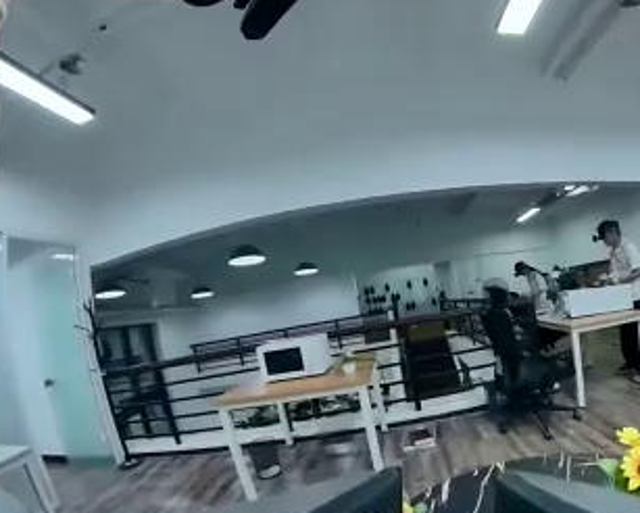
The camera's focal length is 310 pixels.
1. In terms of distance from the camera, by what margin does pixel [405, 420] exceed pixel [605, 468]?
7.5 ft
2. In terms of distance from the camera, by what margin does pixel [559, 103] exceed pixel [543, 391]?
2.6 ft
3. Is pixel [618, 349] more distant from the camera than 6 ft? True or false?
true
